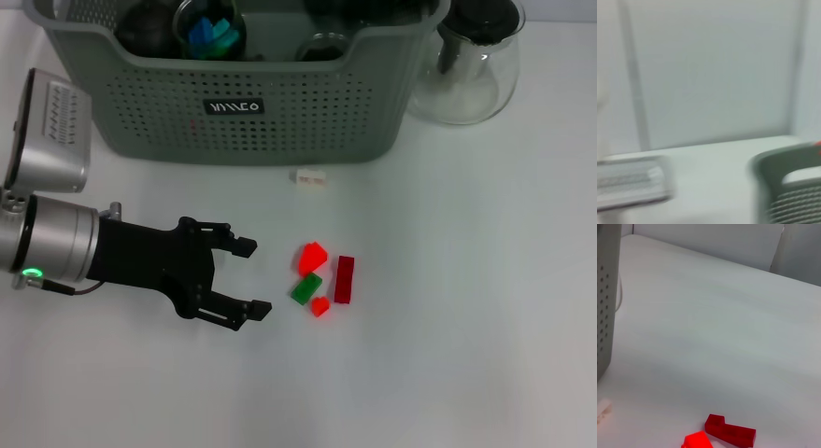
What's the extra depth of the point at (772, 14) beyond the point at (817, 211)?
1: 8.0 inches
2: 13.6 inches
3: 23.2 inches
4: 39.5 inches
Answer:
1
When you look at this picture and think about how far things are from the camera, which would you say is nearer, the point at (619, 66) or the point at (767, 118)?
1: the point at (767, 118)
2: the point at (619, 66)
Answer:
2
Work out how far the point at (820, 29) is from the camera's viewpoint.
1: 15.5 inches
2: 28.1 inches
Answer:
2
camera to the point at (675, 119) distance pls
1: 59.6 inches
2: 30.6 inches
3: 116.1 inches
4: 226.2 inches
Answer:
2
If I'm looking through this camera, how far away is the point at (742, 16)?
1: 28.0 inches
2: 13.7 inches
Answer:
1
